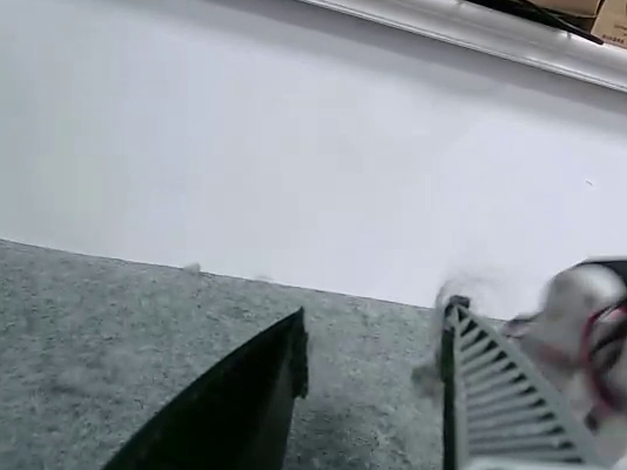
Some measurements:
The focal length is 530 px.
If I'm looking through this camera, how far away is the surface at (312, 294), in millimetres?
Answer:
476 millimetres
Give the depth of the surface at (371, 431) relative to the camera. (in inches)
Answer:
12.8 inches
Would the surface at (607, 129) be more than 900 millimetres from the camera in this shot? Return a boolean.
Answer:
false
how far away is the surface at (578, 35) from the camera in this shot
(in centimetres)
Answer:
39.3 centimetres
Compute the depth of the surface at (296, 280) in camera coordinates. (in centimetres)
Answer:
48.3 centimetres
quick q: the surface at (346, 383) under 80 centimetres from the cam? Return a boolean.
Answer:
true
